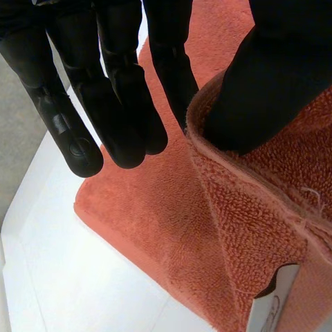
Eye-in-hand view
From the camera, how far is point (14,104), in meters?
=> 0.582 meters
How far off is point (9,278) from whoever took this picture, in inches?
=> 17.7 inches
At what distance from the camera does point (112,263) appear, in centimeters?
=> 26.9 centimeters
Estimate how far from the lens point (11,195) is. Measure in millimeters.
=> 631 millimeters
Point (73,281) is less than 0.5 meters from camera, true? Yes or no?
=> yes
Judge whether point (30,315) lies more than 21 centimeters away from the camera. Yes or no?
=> yes
